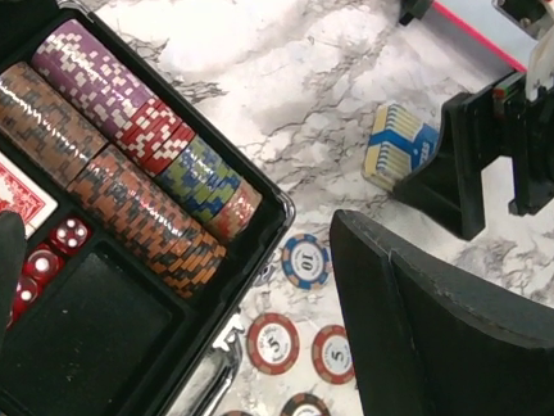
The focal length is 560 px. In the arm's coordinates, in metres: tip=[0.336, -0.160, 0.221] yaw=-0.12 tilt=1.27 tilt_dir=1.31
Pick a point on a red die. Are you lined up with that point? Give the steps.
Red die: at (71, 235)
Spot straight below the gripper: (53, 301)
Gap right in the image ~ 0.003 m
Gap up in the image ~ 0.034 m
Image right, in the arm's axes = (cos(yaw), sin(yaw)) = (cos(-0.12), sin(-0.12)) = (0.993, -0.120)
Image up, in the arm's axes = (-sin(yaw), cos(yaw)) = (0.120, 0.993)
Move = gap right * image right + gap up * image up = 0.003 * (0.993, -0.120) + 0.034 * (0.120, 0.993) = (0.007, 0.033) m
Target = tip + move = (0.336, -0.160) + (0.007, 0.033) = (0.343, -0.127) m
Length of the move = sqrt(0.007**2 + 0.033**2) = 0.034 m
Lined up (within 0.02 m)? 0.034 >= 0.02, so no
